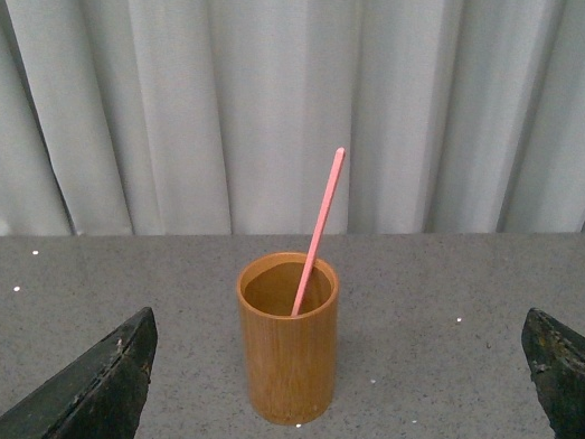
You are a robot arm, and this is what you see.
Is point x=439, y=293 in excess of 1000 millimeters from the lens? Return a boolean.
False
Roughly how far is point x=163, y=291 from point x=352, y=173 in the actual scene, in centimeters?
30.2
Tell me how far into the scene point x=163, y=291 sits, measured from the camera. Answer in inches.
21.1
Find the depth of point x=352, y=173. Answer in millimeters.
635
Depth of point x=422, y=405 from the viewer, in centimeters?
40.0
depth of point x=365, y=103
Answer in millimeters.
583
